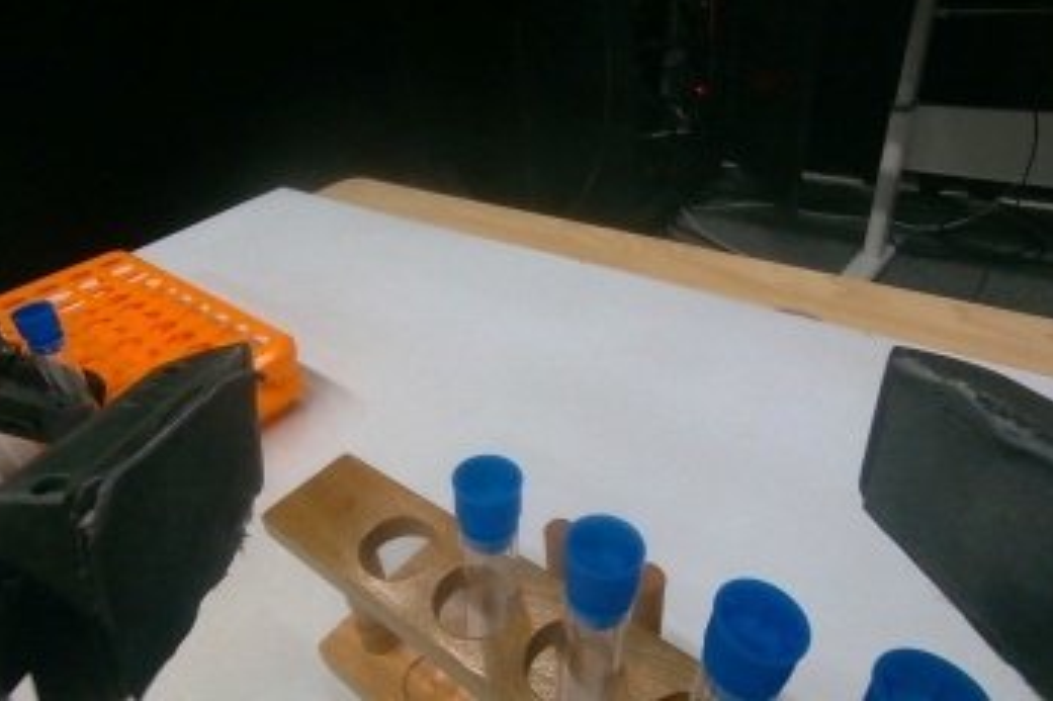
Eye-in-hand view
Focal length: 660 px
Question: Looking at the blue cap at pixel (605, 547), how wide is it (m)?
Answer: Something like 0.014m.

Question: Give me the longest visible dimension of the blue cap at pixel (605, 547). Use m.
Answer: About 0.021m.

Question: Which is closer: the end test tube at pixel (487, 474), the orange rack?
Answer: The end test tube, I think.

